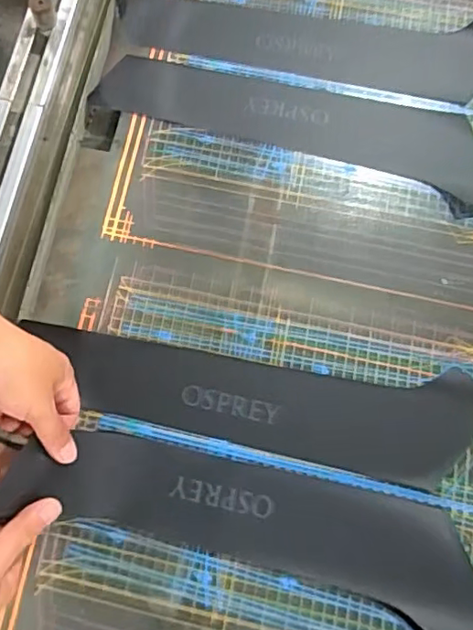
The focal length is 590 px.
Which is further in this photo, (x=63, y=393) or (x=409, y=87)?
(x=409, y=87)

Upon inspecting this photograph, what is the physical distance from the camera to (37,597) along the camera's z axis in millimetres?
528

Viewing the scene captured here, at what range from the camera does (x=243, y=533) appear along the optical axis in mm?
548

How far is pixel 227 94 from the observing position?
622 mm

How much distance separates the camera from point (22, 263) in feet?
1.890

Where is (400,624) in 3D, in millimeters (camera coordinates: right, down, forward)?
(135, 257, 547)

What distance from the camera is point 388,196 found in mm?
611

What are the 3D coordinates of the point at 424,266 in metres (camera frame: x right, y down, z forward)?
(0.187, -0.051, 0.608)

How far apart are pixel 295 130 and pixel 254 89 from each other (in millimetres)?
67

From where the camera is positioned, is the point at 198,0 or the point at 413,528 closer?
the point at 413,528

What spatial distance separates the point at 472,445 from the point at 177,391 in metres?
0.275

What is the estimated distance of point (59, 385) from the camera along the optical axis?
481mm

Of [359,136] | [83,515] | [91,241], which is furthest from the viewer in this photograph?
[91,241]

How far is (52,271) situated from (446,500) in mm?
995

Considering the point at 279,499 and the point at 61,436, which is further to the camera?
the point at 279,499

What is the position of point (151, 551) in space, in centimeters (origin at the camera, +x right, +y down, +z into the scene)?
(-7.6, 20.5, 53.9)

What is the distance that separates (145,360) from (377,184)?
0.984ft

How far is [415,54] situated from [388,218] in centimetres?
20.5

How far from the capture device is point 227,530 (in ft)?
1.795

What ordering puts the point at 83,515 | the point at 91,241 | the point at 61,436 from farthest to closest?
the point at 91,241
the point at 83,515
the point at 61,436

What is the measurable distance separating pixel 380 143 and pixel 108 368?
1.200 ft

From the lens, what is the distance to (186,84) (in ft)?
2.027

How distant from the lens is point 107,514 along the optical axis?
54.0cm
